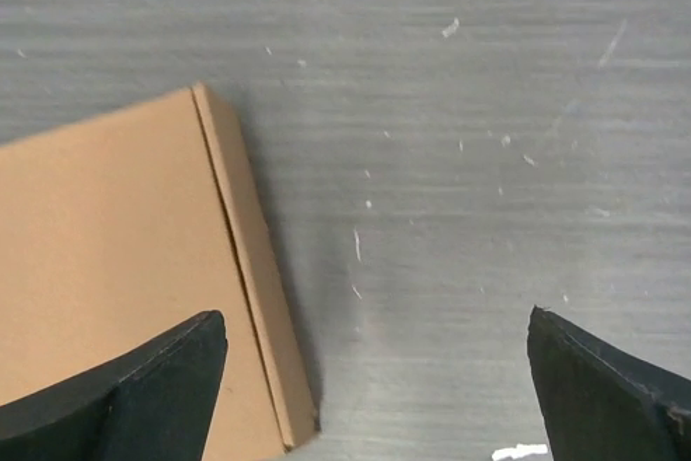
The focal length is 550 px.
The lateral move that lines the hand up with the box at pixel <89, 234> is 13.8 cm to the left.
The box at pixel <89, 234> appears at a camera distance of 26.3 cm.
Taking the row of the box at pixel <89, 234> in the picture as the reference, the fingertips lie below it.
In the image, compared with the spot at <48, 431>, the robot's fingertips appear higher.
